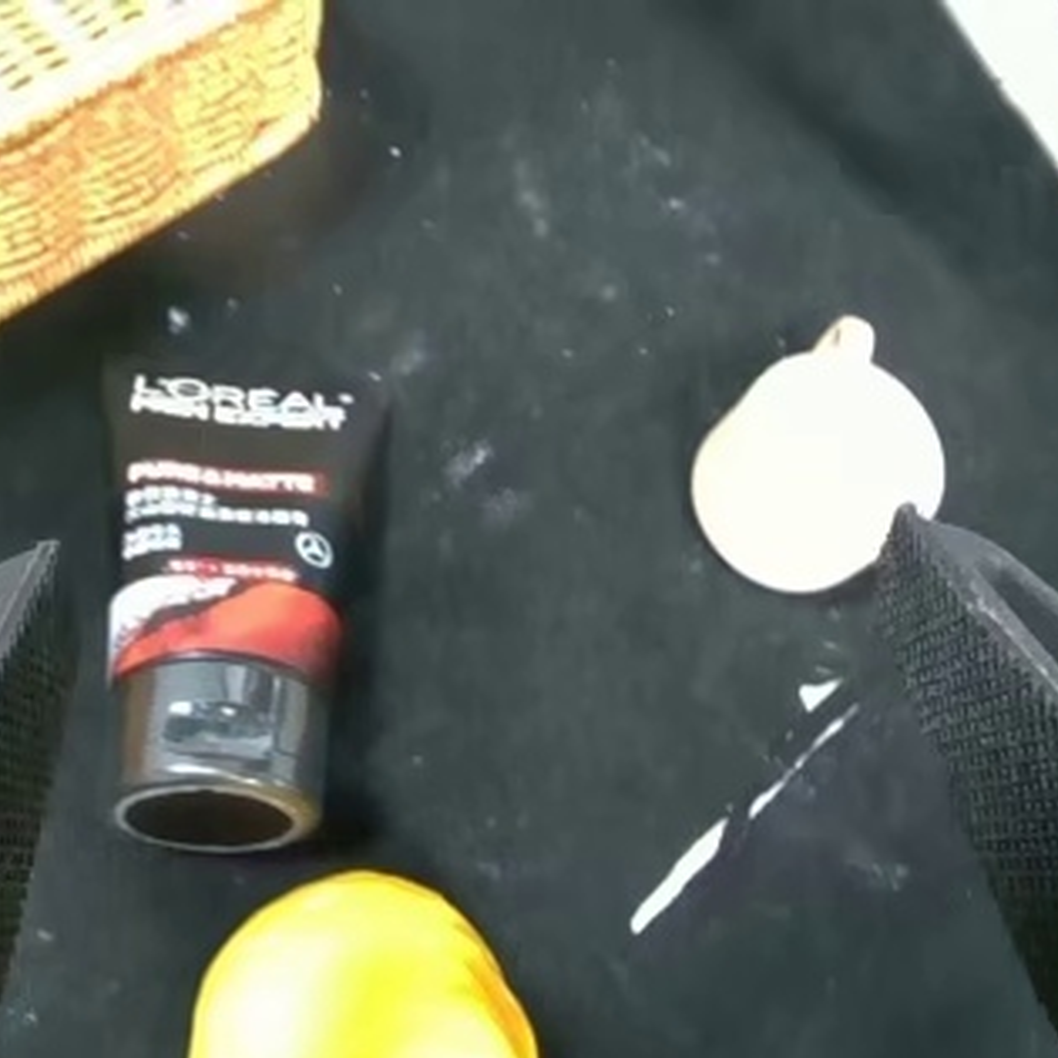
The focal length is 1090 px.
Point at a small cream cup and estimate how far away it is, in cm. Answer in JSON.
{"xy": [811, 471], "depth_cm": 27.7}
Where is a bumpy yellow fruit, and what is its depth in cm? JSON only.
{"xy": [357, 1042], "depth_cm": 18.9}
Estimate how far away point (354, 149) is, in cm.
32.5
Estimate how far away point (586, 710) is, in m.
0.284
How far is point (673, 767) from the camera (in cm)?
28.3
